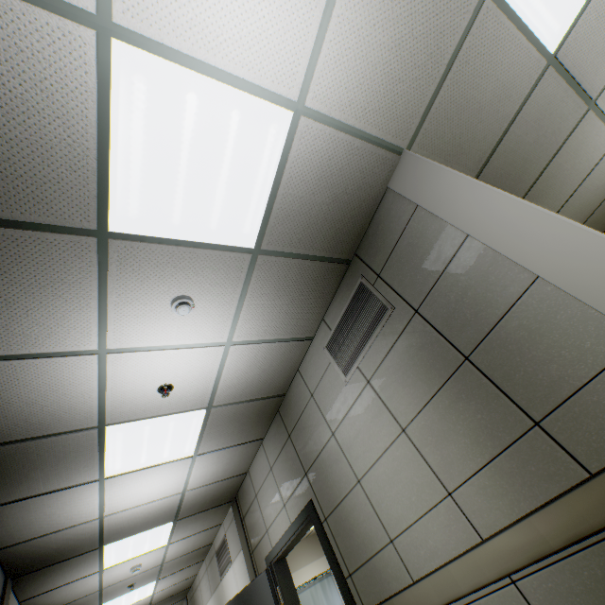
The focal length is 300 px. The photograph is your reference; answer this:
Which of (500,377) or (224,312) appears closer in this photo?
(500,377)

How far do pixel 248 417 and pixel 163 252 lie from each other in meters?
2.58

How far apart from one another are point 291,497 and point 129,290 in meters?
3.23

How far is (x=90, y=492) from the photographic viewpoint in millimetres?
3430

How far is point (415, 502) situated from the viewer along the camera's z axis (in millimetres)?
2289

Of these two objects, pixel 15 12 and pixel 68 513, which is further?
pixel 68 513

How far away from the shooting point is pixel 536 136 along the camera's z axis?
2.92 m

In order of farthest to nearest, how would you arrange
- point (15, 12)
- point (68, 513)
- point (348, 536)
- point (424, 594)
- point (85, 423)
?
point (68, 513) > point (348, 536) > point (85, 423) > point (424, 594) > point (15, 12)

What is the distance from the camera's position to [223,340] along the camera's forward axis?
2.83 metres

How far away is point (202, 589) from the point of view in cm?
714

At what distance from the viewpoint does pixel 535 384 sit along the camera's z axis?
166 centimetres

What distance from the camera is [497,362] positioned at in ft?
5.97

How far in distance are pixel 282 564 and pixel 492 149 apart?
18.5 feet

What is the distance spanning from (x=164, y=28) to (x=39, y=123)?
73 cm

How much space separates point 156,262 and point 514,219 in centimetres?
225

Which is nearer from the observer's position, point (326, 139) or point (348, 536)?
point (326, 139)

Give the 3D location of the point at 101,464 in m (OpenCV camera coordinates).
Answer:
(-2.14, 1.73, 3.22)

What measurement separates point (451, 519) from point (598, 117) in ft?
13.6

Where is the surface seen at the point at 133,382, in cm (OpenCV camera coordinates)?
(-149, 71, 267)

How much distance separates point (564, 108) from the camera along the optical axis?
2846mm

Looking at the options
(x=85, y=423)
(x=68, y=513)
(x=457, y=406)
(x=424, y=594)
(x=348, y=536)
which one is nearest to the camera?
(x=457, y=406)

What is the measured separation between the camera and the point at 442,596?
2.04 meters

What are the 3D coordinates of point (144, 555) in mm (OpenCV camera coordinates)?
(-2758, 4405, 5270)
